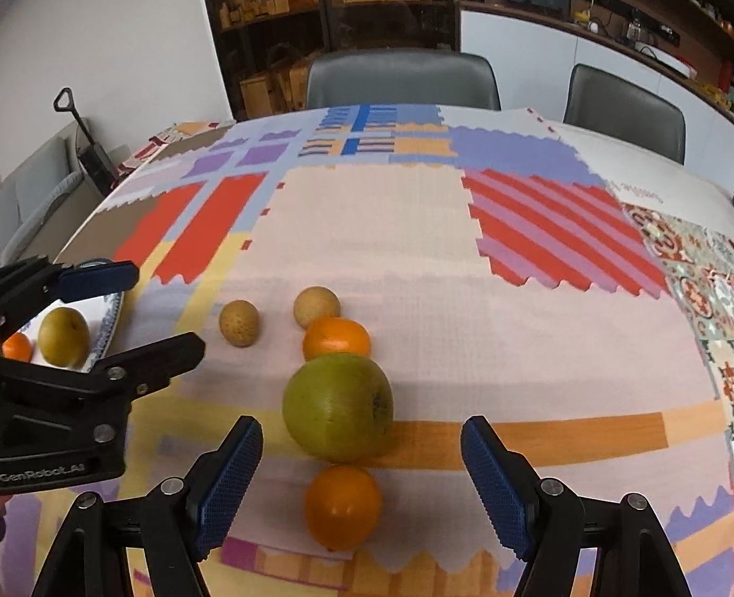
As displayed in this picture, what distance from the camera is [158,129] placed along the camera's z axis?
135.4 cm

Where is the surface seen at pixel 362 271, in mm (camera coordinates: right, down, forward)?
(-3, -19, 228)

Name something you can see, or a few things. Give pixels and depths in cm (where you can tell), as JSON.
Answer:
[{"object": "blue-patterned plate", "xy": [110, 318], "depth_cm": 20.4}, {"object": "yellow fruit", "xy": [63, 335]}, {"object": "big green fruit", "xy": [338, 407], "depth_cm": 11.6}, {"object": "orange", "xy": [18, 347]}]

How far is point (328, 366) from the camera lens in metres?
0.126

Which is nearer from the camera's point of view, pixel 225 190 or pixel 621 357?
pixel 621 357

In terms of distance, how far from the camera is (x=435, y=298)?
207mm

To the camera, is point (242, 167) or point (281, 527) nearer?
point (281, 527)

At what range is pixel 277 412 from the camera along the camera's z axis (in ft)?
0.533

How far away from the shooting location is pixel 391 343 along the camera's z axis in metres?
0.186

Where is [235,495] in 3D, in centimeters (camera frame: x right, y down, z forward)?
(-3.8, 5.6, 7.7)

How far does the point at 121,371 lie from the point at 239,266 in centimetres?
16.0

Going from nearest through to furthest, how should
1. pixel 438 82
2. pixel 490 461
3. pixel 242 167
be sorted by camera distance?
pixel 490 461, pixel 242 167, pixel 438 82

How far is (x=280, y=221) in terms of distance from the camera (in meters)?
0.279

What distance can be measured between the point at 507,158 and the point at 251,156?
0.329 metres

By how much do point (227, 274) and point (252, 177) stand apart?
167mm

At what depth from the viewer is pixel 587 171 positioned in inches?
13.29

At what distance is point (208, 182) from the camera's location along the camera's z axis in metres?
0.360

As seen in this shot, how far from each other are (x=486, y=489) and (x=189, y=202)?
15.30 inches
